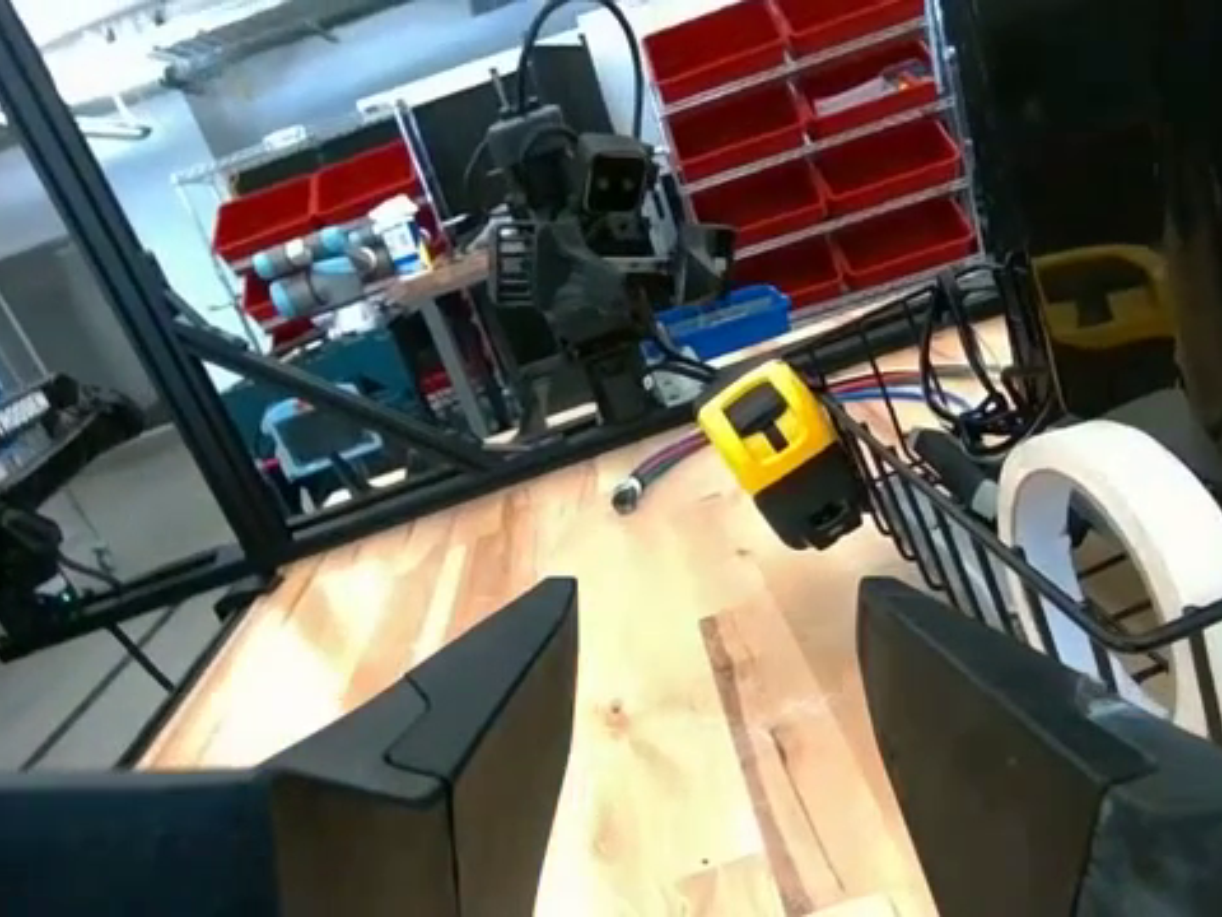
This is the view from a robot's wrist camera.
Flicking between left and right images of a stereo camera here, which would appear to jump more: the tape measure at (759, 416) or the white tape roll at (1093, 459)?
the white tape roll
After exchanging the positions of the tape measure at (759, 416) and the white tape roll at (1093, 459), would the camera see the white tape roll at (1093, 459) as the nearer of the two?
no
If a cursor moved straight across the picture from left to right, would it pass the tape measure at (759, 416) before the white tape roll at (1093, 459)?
yes
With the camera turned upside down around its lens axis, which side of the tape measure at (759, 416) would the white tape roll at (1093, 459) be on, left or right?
left
